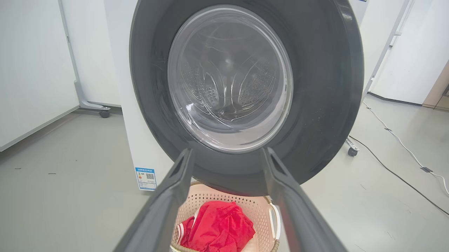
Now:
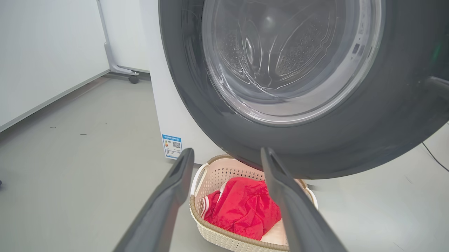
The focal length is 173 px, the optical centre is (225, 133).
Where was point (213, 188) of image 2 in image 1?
[188, 215]
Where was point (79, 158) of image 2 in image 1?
[48, 199]
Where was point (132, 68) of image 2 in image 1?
[102, 103]
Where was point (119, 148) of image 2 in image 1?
[90, 185]
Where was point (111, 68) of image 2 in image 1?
[80, 104]
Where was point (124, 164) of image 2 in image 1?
[96, 201]
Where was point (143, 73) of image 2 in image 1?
[114, 108]
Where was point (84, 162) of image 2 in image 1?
[52, 202]
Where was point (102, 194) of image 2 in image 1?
[74, 234]
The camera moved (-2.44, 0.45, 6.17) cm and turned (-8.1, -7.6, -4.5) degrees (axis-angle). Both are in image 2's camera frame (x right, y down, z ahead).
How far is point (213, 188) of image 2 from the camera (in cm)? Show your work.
Same point in image 1: (188, 215)
Lens distortion: small
Corrected for the turn = (188, 215) rotated by (8.1, 7.6, 4.5) degrees = (208, 183)
Disparity in x = 208 - 213 = -5 px, too small to triangulate
Depth by eye ≈ 48.2 cm
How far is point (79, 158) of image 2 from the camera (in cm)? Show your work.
Same point in image 1: (48, 199)
Lens distortion: too large to triangulate
Depth by eye ≈ 53.3 cm
